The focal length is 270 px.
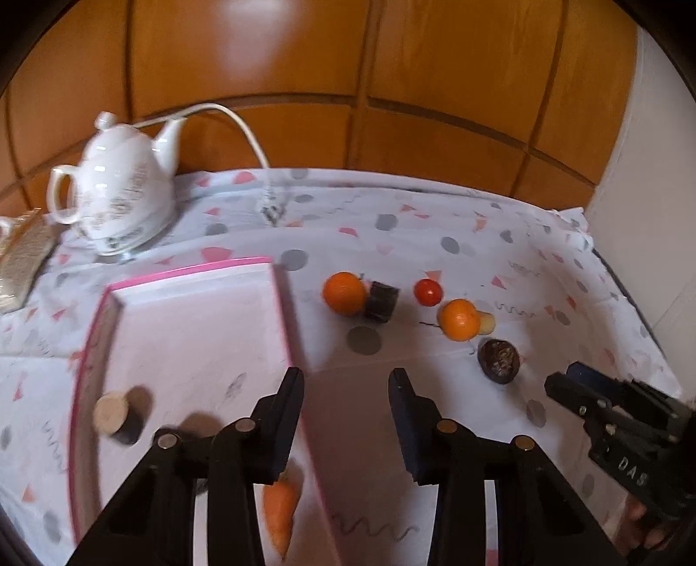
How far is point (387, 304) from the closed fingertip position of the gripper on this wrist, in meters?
0.10

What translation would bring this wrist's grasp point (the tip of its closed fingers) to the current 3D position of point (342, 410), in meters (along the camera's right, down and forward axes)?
(-0.002, 0.042, 0.051)

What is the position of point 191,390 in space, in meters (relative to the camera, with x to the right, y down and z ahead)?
(-0.118, 0.066, 0.172)

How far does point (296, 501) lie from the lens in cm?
12.4

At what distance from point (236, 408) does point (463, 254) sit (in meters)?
0.33

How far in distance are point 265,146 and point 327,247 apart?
0.732 ft

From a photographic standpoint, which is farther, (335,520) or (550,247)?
(550,247)

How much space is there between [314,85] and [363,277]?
0.30 meters

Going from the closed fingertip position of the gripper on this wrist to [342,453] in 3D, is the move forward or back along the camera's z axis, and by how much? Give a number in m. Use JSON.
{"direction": "forward", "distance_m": 0.030}

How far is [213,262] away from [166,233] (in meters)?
0.15

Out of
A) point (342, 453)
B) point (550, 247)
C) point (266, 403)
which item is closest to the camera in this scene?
point (266, 403)

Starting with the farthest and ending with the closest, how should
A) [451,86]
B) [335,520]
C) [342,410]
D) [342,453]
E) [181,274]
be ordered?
[451,86], [181,274], [342,410], [342,453], [335,520]

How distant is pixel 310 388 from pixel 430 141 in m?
0.44

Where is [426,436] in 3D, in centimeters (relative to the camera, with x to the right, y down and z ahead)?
(2.5, 4.1, 7.3)

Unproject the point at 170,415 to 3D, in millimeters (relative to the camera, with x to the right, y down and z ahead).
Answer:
(-130, 83, 155)

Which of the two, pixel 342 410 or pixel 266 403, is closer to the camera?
pixel 266 403

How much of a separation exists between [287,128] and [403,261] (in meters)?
0.28

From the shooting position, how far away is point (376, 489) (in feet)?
0.47

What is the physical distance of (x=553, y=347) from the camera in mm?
254

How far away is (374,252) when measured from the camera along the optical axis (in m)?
0.31

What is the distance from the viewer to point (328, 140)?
0.37 meters

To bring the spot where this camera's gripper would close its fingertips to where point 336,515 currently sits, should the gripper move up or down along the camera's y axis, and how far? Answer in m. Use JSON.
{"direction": "down", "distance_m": 0.099}

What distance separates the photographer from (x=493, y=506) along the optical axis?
134mm

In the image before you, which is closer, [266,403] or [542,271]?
[266,403]

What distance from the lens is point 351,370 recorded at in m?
0.20

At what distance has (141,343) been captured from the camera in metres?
0.19

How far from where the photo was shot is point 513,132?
376 millimetres
